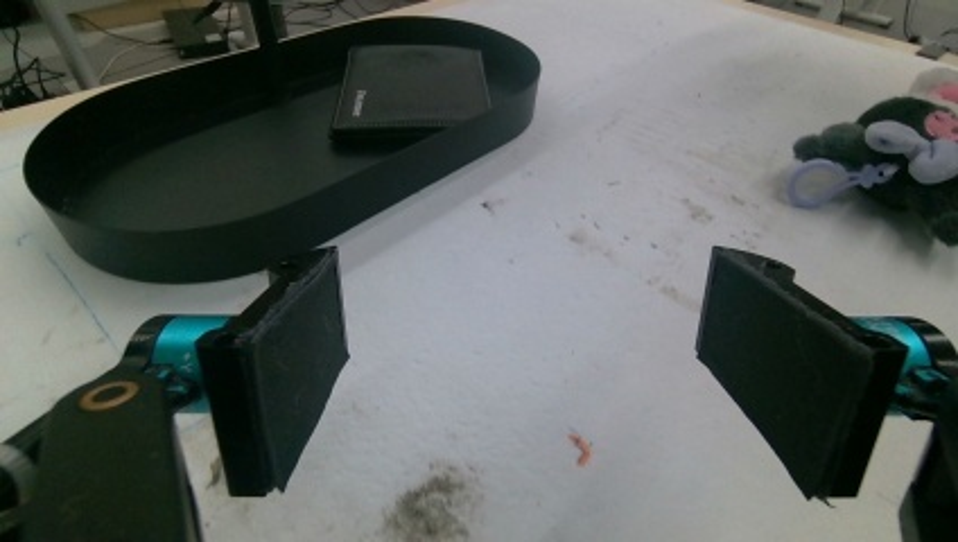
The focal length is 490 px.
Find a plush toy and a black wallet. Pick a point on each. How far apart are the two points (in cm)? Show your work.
Plush toy: pixel (889, 152), depth ≈ 25.6 cm
Black wallet: pixel (414, 91), depth ≈ 32.0 cm
Gap in the image plane ≈ 26.4 cm
Depth gap = 32.0 − 25.6 = 6.4 cm
Distance = √(gap in the image plane² + depth gap²) = √(26.4² + 6.4²) = 27.2 cm
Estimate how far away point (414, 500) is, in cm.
15.4
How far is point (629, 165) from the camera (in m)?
0.30
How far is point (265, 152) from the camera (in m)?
0.28
